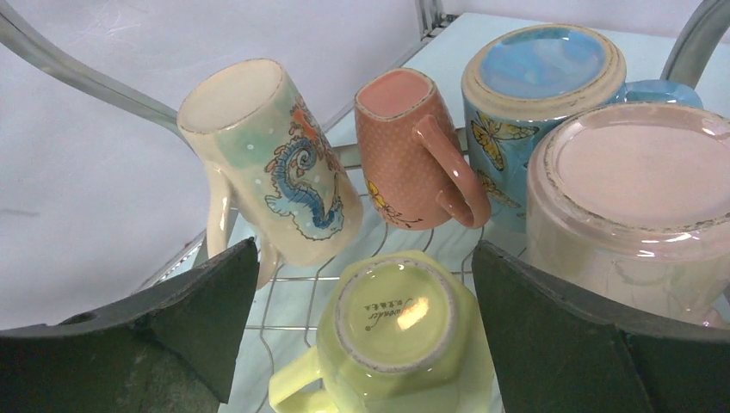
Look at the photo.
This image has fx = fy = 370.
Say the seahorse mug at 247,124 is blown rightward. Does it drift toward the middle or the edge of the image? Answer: The middle
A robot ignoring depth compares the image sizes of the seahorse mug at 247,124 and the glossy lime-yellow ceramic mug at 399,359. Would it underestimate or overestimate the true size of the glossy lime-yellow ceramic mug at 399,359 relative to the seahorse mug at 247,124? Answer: Overestimate
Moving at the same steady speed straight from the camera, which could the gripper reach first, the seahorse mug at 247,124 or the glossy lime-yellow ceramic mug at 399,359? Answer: The glossy lime-yellow ceramic mug
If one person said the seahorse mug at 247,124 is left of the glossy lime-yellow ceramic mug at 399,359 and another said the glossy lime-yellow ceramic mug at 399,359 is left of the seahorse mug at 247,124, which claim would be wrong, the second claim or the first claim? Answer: The second claim
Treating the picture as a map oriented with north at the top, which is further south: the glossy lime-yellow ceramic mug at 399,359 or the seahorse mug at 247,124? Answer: The glossy lime-yellow ceramic mug
